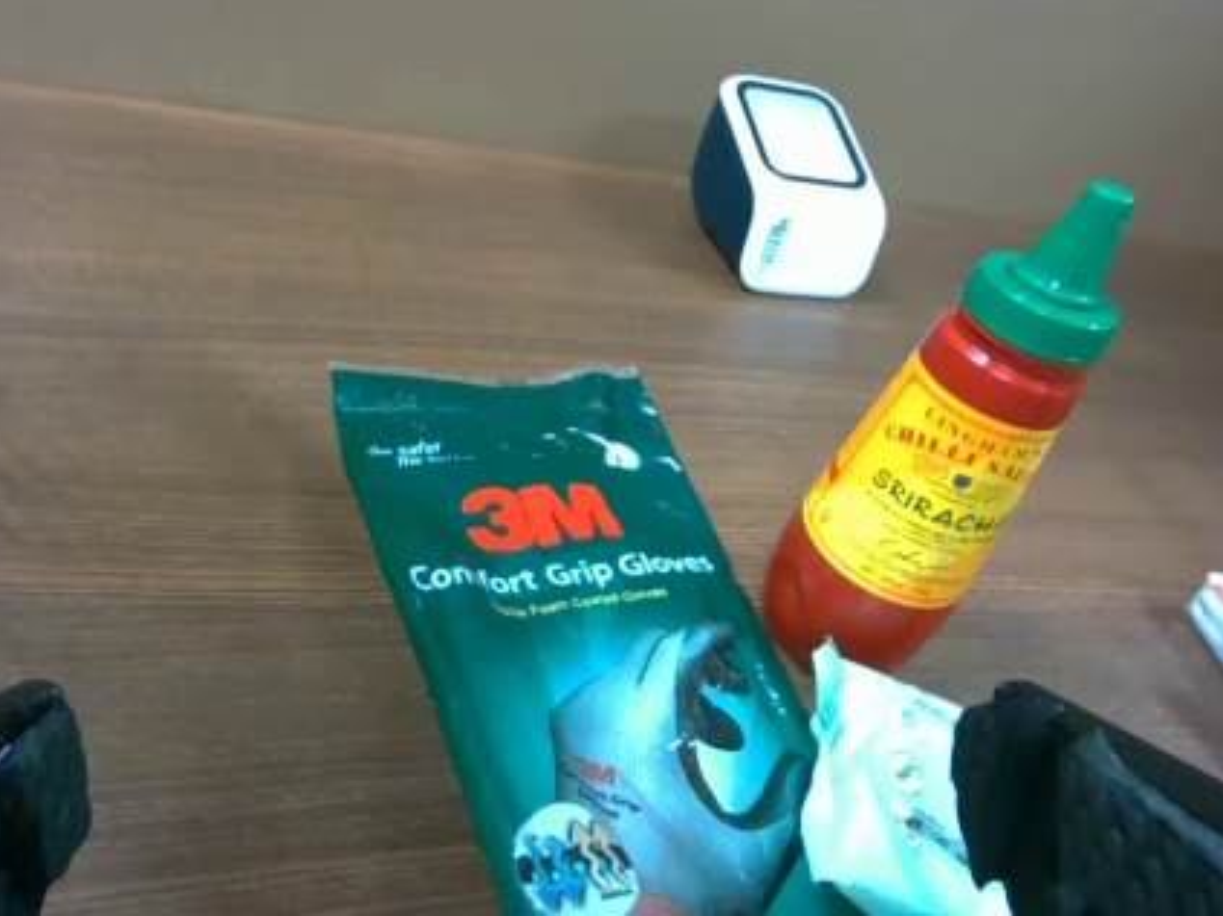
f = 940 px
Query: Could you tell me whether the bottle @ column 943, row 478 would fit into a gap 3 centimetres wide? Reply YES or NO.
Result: NO
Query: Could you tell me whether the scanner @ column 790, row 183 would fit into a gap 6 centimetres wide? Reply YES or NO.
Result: NO
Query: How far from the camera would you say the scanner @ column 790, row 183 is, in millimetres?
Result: 527 millimetres
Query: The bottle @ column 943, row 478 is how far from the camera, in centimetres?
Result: 28.3 centimetres
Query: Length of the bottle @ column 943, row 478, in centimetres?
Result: 17.8 centimetres
